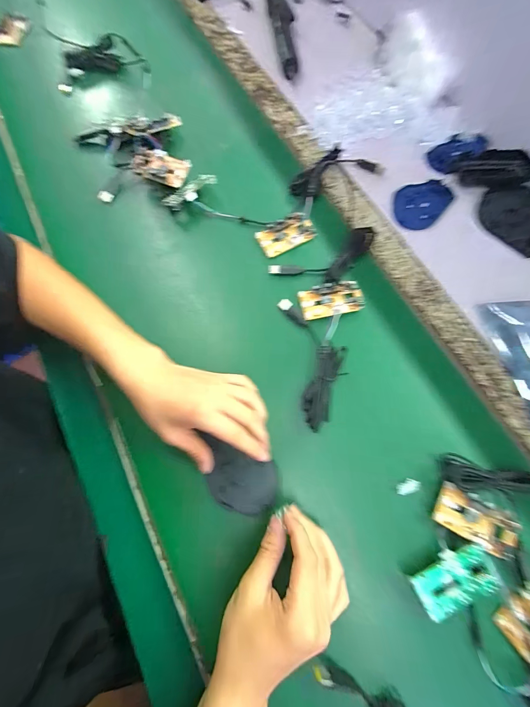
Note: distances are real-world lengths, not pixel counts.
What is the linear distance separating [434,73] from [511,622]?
0.745 metres

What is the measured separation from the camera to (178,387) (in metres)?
0.298

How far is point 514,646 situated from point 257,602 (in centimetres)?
27.1

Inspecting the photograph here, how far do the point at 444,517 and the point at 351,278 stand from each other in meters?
0.296

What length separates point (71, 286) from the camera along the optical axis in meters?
0.332

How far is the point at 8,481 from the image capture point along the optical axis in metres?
0.232

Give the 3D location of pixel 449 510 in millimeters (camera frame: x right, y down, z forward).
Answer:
(195, 166, 307)

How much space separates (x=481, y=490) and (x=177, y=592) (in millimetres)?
343

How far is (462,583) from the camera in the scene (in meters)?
0.288

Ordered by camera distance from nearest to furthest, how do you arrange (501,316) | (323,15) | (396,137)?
(501,316), (396,137), (323,15)

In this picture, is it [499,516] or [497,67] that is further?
[497,67]

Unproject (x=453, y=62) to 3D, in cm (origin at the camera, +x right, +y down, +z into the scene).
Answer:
(30.1, -46.3, 46.3)

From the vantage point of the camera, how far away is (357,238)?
416 millimetres

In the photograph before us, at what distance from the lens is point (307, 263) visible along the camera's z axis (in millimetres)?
409

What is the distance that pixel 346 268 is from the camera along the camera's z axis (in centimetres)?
39.5

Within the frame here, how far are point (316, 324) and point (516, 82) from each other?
1.695 feet

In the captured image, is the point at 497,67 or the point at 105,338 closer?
the point at 105,338

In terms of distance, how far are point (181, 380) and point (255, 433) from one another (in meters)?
0.095

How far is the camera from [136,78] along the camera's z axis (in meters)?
0.548

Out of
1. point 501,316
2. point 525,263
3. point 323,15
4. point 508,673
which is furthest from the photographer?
point 323,15

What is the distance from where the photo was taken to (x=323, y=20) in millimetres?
599

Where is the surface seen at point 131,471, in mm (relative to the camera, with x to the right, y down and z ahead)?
(-156, 138, 340)

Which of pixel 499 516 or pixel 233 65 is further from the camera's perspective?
pixel 233 65
